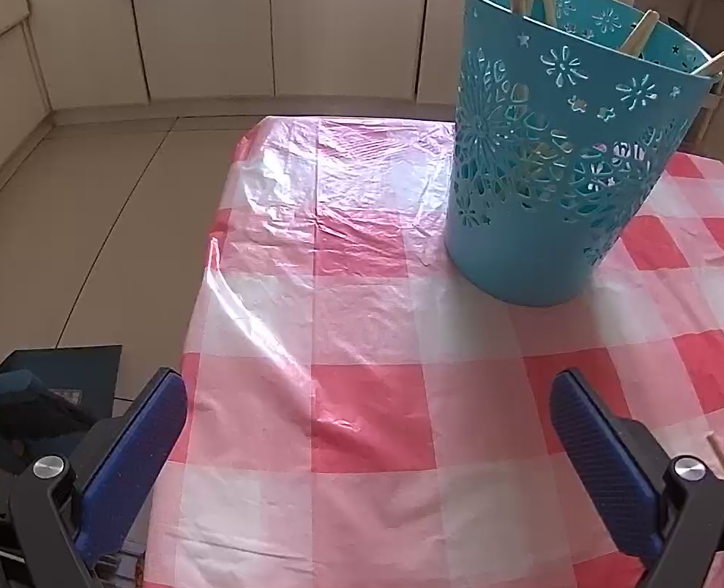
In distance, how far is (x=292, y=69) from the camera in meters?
1.043

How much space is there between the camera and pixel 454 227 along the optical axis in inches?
10.07

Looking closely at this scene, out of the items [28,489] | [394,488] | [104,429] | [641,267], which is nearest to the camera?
[28,489]

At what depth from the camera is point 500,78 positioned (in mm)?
162

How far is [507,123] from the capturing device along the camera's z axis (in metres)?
0.174

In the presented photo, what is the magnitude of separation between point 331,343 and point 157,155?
1.040 metres

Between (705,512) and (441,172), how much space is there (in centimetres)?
30.0

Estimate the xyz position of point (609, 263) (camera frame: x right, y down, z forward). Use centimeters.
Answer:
(16.9, -1.8, 27.6)

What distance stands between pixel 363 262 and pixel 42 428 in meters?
0.480

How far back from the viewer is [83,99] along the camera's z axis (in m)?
1.060

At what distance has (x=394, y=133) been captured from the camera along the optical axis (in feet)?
1.158

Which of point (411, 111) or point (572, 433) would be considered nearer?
point (572, 433)

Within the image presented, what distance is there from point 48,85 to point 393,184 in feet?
4.262

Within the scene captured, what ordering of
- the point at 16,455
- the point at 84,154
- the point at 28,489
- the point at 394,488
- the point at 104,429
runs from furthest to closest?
the point at 84,154 → the point at 16,455 → the point at 394,488 → the point at 104,429 → the point at 28,489

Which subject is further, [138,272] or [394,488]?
[138,272]

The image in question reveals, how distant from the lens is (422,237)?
0.926 feet

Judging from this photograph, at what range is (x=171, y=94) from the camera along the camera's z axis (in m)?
1.080

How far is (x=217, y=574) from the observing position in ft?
0.496

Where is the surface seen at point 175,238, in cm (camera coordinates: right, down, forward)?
(-38.6, -10.8, 87.3)

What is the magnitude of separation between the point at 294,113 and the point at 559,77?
44.13 inches

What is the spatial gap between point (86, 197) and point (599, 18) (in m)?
1.105

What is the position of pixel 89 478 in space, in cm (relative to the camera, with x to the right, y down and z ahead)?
(-5.1, 3.6, 6.9)

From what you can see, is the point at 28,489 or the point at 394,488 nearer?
the point at 28,489
